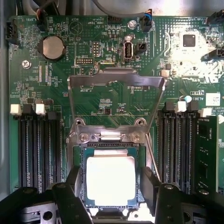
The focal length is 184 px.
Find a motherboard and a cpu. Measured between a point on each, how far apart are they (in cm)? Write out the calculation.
Motherboard: at (88, 51), depth: about 16.6 cm
Cpu: at (110, 182), depth: about 16.1 cm
Offset across the image: about 11.8 cm
Depth offset = 16.6 - 16.1 = 0.5 cm
Total distance = sqrt(offset across the image^2 + depth offset^2) = sqrt(11.8^2 + 0.5^2) = 11.8 cm
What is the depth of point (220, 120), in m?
0.17
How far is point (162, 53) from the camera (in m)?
0.17
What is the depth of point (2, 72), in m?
0.16
